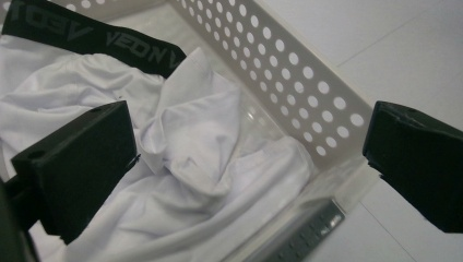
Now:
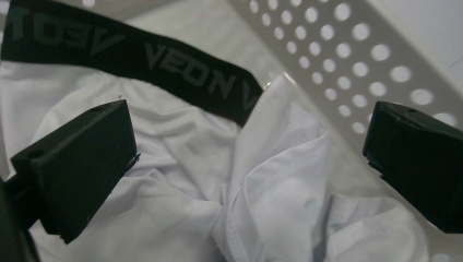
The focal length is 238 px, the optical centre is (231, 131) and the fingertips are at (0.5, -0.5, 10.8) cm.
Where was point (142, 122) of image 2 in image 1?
[97, 79]
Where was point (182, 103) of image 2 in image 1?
[127, 66]
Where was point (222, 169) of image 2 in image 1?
[151, 108]
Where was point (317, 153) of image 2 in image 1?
[228, 101]
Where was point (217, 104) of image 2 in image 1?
[153, 67]
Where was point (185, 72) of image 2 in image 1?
[131, 47]
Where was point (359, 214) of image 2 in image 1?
[263, 147]
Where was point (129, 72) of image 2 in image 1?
[93, 50]
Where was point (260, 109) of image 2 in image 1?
[181, 68]
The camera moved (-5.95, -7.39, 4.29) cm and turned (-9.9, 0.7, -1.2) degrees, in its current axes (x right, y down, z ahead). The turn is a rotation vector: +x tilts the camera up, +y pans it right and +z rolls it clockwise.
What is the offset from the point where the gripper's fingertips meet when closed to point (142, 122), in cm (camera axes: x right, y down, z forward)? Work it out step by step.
Same point in image 1: (97, 79)
Lens distortion: small
Without the rotation = (97, 79) rotated by (9.9, -0.7, 1.2) degrees = (87, 30)
Shift in y = 30 − 122 = -92 px
Pixels from centre = 30 − 131 = -101 px
Depth = (focal length × move down − pixels from centre × move ahead) / shift = (238 × (-7.39) − (-101) × 4.29) / (-92) = (-1758.82 − (-433.29)) / (-92) = -1325.53 / (-92) = 14.4 cm
Right of the camera = (x − centre x) × depth / focal length = (142 − 231) × 14.4 / 238 = -5.4 cm
Down from the camera = (y − centre y) × depth / focal length = (122 − 131) × 14.4 / 238 = -0.5 cm
Offset = (right, down, depth) − fingertips = (-5.4, -0.5, 14.4) − (0.5, -0.5, 10.8) = (-5.9, 0.0, 3.6) cm
Between the fingers? no
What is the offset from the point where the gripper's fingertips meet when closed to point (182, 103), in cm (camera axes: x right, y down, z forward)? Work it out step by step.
Same point in image 1: (127, 66)
Lens distortion: small
Without the rotation = (127, 66) rotated by (9.9, -0.7, 1.2) degrees = (118, 16)
Shift in y = 16 − 103 = -87 px
Pixels from centre = 16 − 131 = -115 px
Depth = (focal length × move down − pixels from centre × move ahead) / shift = (238 × (-7.39) − (-115) × 4.29) / (-87) = (-1758.82 − (-493.35)) / (-87) = -1265.47 / (-87) = 14.5 cm
Right of the camera = (x − centre x) × depth / focal length = (182 − 231) × 14.5 / 238 = -3.0 cm
Down from the camera = (y − centre y) × depth / focal length = (103 − 131) × 14.5 / 238 = -1.7 cm
Offset = (right, down, depth) − fingertips = (-3.0, -1.7, 14.5) − (0.5, -0.5, 10.8) = (-3.5, -1.2, 3.7) cm
Between the fingers? no
